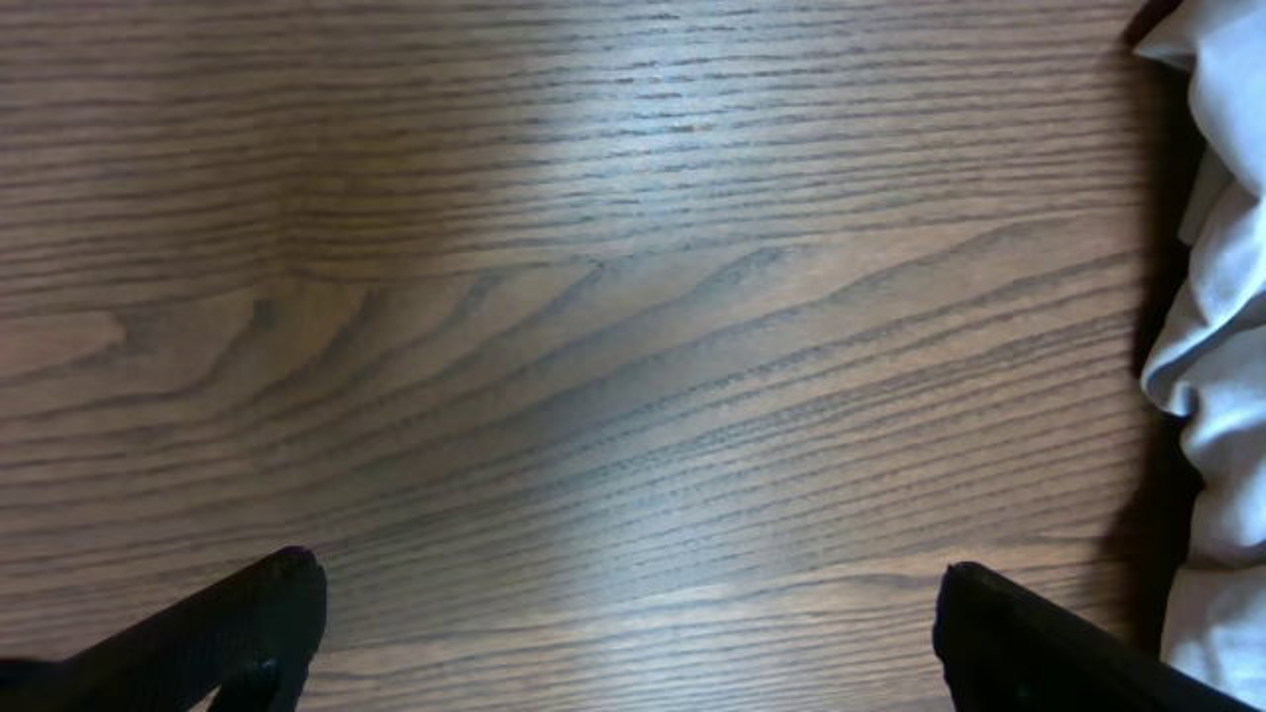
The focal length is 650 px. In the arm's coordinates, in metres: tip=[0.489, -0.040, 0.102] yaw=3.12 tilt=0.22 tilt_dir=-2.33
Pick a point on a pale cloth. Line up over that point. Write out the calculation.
Pale cloth: pixel (1207, 364)
Going straight down, the gripper lands at: (581, 364)
Gap right in the image ≈ 0.211 m
Gap up in the image ≈ -0.004 m
Image right, in the arm's axes = (cos(yaw), sin(yaw)) = (cos(3.12), sin(3.12)) = (-1.000, 0.022)
Image up, in the arm's axes = (-sin(yaw), cos(yaw)) = (-0.022, -1.000)
Move = gap right × image right + gap up × image up = 0.211 × (-1.000, 0.022) + (-0.004) × (-0.022, -1.000) = (-0.211, 0.009) m
New position = tip + move = (0.489, -0.040) + (-0.211, 0.009) = (0.278, -0.031) m
Distance to move = √((-0.211)² + 0.009²) = 0.211 m
Already lined up (within 0.02 m)? 0.211 ≥ 0.02, so no
